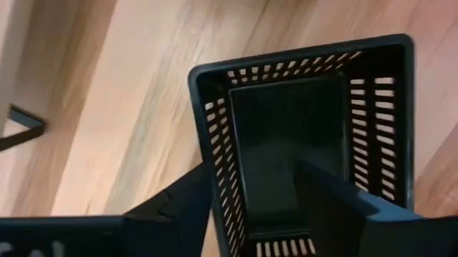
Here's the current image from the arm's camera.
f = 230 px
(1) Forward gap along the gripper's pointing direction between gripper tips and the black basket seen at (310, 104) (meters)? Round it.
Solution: 0.07 m
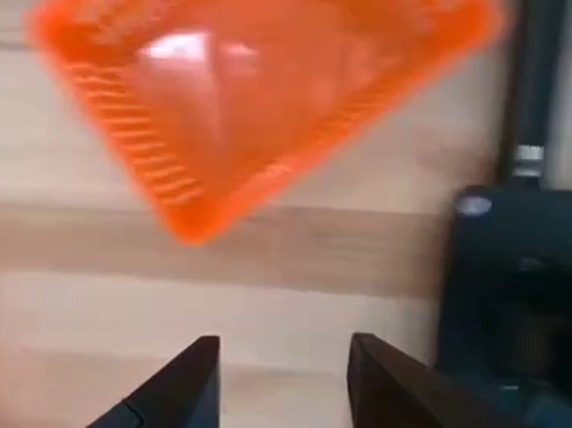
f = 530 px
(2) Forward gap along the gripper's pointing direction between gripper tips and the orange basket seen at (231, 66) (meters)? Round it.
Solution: 0.18 m
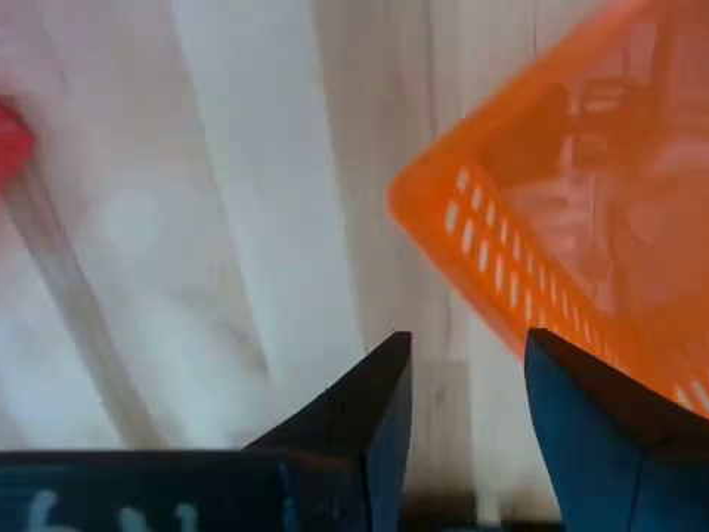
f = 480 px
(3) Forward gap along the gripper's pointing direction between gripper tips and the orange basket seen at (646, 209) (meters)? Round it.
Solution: 0.06 m
